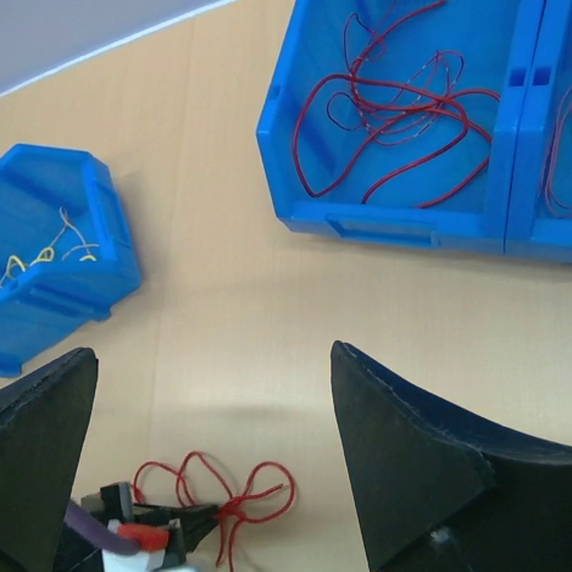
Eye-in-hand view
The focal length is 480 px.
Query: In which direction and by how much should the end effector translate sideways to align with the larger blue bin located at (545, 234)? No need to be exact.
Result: About 18 cm right.
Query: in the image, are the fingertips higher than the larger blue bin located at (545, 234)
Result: No.
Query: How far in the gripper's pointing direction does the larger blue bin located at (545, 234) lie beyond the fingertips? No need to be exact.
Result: Close to 11 cm.
